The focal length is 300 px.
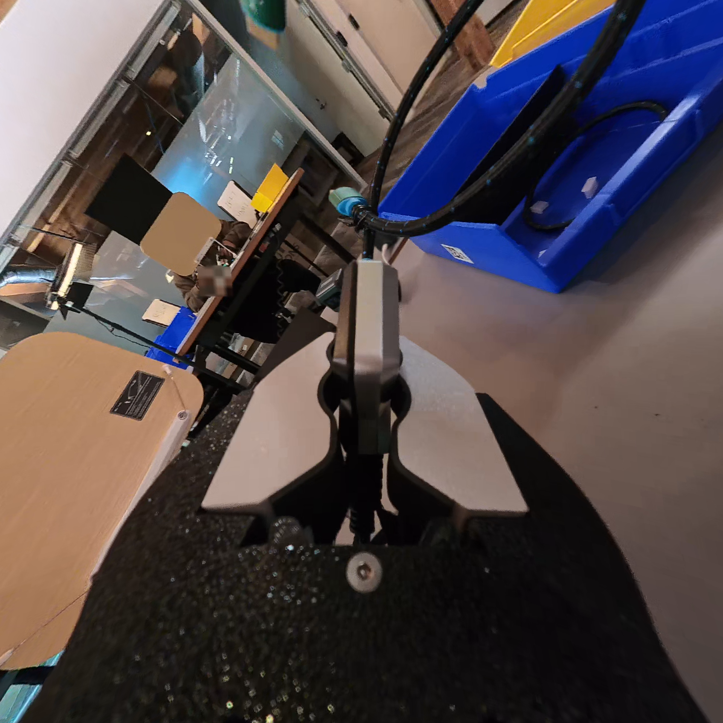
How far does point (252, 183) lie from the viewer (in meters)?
3.50

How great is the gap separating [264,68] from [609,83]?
5.24m

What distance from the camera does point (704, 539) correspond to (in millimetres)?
148

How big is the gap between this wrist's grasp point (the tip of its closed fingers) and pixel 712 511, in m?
0.19

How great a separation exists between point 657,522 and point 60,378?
0.61 m

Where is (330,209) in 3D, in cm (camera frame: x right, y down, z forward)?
(-48.8, -238.0, 476.4)

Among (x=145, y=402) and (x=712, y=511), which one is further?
(x=145, y=402)

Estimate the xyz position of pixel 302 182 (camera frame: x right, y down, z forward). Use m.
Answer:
(-0.808, -2.470, 4.185)

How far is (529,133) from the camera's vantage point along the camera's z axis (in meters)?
0.09

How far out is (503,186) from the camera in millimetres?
348

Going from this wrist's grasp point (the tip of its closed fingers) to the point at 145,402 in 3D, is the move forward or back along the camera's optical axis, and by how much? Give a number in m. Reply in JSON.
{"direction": "forward", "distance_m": 0.291}

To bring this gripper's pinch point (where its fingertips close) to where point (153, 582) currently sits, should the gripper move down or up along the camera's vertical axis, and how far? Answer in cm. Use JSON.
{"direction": "down", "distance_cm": 4.7}

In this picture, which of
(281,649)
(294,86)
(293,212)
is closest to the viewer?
(281,649)

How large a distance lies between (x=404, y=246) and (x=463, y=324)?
0.28m

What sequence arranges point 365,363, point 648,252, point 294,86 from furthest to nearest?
point 294,86, point 648,252, point 365,363

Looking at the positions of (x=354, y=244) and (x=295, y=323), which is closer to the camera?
(x=295, y=323)

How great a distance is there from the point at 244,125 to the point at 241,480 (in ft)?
14.31

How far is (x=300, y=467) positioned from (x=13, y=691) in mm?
4467

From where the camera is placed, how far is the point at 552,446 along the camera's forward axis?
218 millimetres

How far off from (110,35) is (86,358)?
4085 millimetres

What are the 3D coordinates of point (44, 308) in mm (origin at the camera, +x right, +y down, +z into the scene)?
(-3775, -635, 3614)

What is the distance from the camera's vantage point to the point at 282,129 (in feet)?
11.46

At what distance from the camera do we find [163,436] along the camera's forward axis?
16.61 inches

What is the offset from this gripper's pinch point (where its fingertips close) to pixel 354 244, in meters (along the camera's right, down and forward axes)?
(-0.070, -1.214, 3.039)

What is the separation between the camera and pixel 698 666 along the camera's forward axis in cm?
13.3

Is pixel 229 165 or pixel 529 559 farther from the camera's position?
pixel 229 165

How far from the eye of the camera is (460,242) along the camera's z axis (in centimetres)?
31.1
